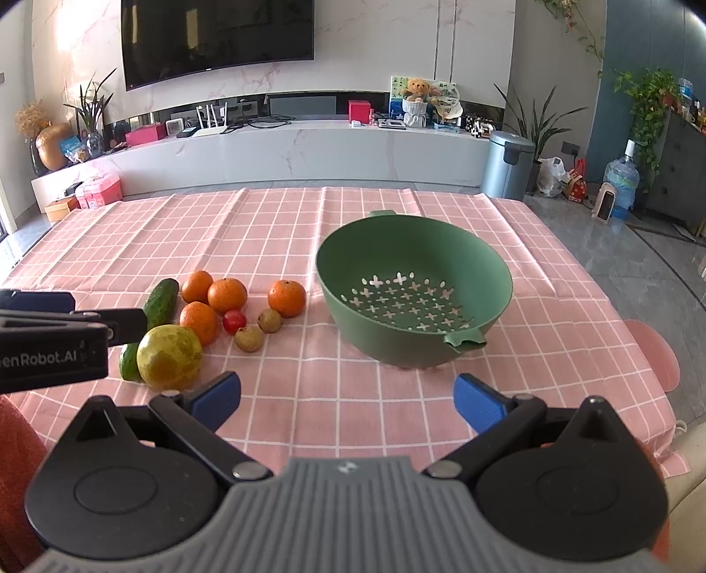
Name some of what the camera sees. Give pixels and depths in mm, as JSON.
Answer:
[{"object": "cucumber", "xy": [159, 301], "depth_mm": 334}, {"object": "small red fruit", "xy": [234, 321], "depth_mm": 334}, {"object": "green colander", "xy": [415, 291], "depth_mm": 406}, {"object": "large yellow-green fruit", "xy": [169, 356], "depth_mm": 251}]

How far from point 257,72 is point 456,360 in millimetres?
1961

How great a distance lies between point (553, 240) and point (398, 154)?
1.340 m

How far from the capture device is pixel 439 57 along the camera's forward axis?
1501 mm

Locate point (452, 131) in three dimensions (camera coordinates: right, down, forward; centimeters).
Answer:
(58.9, -94.2, 164.6)

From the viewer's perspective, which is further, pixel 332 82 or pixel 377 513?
pixel 332 82

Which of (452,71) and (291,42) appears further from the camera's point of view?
(452,71)

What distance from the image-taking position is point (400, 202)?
1.989 feet

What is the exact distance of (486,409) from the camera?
10.3 centimetres

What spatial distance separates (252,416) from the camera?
271 millimetres

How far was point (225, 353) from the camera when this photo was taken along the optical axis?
1.061ft

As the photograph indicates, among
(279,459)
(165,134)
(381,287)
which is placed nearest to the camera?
(279,459)

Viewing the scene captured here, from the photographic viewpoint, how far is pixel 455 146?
1.641 metres

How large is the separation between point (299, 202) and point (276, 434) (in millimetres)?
455

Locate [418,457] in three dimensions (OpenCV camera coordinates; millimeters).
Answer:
(57, 132, 244)

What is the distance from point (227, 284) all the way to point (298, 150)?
1533mm

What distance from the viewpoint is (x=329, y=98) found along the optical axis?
1.723 m

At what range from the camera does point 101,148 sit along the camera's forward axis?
161.6 cm
